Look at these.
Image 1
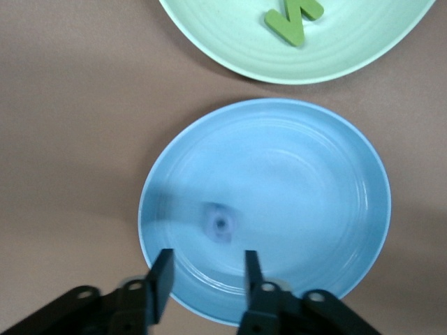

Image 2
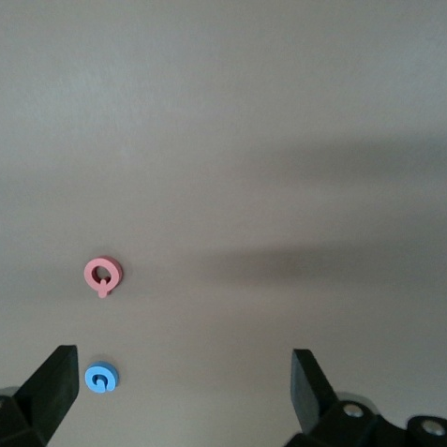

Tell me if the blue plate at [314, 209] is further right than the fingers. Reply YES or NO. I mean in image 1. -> YES.
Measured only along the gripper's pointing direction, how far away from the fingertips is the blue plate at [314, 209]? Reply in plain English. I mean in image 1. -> About 70 mm.
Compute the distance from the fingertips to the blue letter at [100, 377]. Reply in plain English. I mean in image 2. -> approx 242 mm
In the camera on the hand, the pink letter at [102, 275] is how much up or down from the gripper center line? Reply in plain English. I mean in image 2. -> Around 3 mm up, I think.
